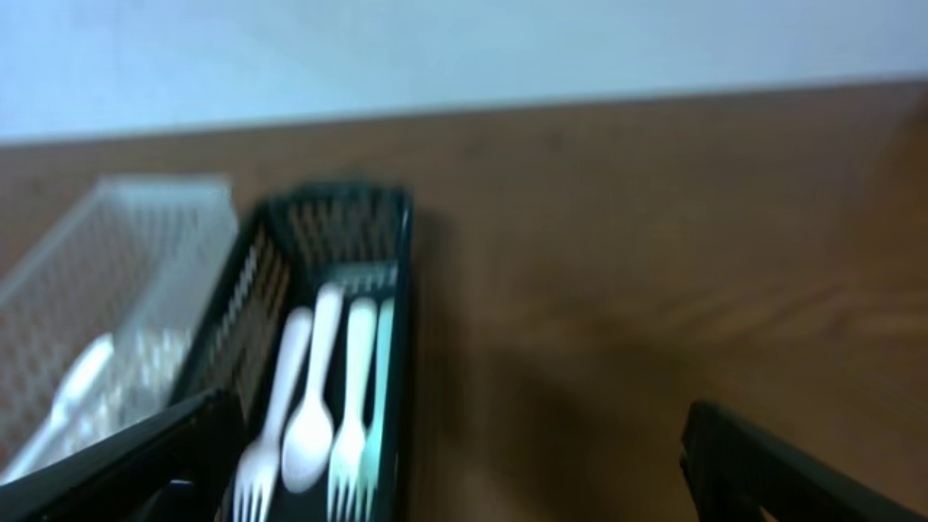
1. Which side of the fingers is the black basket at (x=329, y=225) on, and how far over (centimetres)? Digits only. Positive means right.
-10.8
2. How much does the wrist need to advance for the fingertips to be even with the black basket at (x=329, y=225) (centimetres)? Digits only.
28.9
